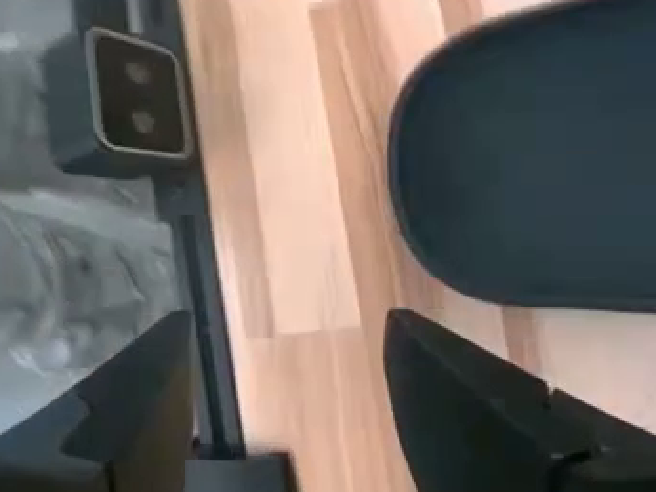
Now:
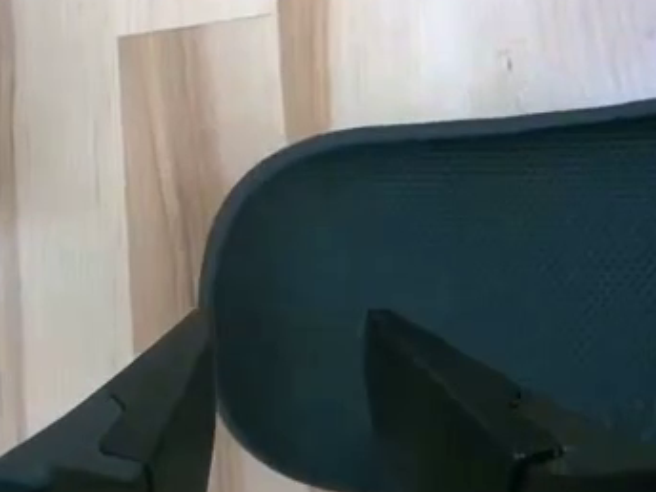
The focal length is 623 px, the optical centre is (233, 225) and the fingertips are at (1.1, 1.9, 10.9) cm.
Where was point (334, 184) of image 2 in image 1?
[486, 66]
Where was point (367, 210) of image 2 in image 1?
[516, 82]
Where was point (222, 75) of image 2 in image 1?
[391, 15]
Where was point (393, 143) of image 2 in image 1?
[531, 25]
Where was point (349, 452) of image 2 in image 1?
[528, 280]
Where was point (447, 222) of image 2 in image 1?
[588, 76]
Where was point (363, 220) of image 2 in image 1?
[514, 89]
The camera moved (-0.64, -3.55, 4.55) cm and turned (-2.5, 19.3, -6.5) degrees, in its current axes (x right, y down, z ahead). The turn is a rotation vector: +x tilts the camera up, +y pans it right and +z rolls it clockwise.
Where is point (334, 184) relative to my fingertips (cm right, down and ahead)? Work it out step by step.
In image 1: (486, 66)
Lens distortion: small
With the camera's turn undone = (486, 66) rotated by (2.5, -19.3, 6.5) degrees = (282, 66)
Disparity in y = 66 - 184 = -118 px
Pixels from centre = 66 - 225 = -159 px
Depth = (focal length * move down - pixels from centre * move ahead) / disparity = (623 * (-3.55) - (-159) * 4.55) / (-118) = (-2211.65 - (-723.45)) / (-118) = -1488.2 / (-118) = 12.6 cm
Right of the camera = (x - centre x) * depth / focal length = (334 - 233) * 12.6 / 623 = 2.0 cm
Down from the camera = (y - centre y) * depth / focal length = (184 - 225) * 12.6 / 623 = -0.8 cm
From the fingertips = (right, down, depth) - fingertips = (2.0, -0.8, 12.6) - (1.1, 1.9, 10.9) = (0.9, -2.7, 1.7) cm
Between the fingers? no
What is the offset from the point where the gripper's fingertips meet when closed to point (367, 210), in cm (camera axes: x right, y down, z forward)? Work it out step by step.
In image 1: (516, 82)
Lens distortion: small
With the camera's turn undone = (516, 82) rotated by (2.5, -19.3, 6.5) degrees = (305, 86)
Disparity in y = 86 - 210 = -124 px
Pixels from centre = 86 - 225 = -139 px
Depth = (focal length * move down - pixels from centre * move ahead) / disparity = (623 * (-3.55) - (-139) * 4.55) / (-124) = (-2211.65 - (-632.45)) / (-124) = -1579.2 / (-124) = 12.7 cm
Right of the camera = (x - centre x) * depth / focal length = (367 - 233) * 12.7 / 623 = 2.7 cm
Down from the camera = (y - centre y) * depth / focal length = (210 - 225) * 12.7 / 623 = -0.3 cm
From the fingertips = (right, down, depth) - fingertips = (2.7, -0.3, 12.7) - (1.1, 1.9, 10.9) = (1.6, -2.2, 1.8) cm
Between the fingers? no
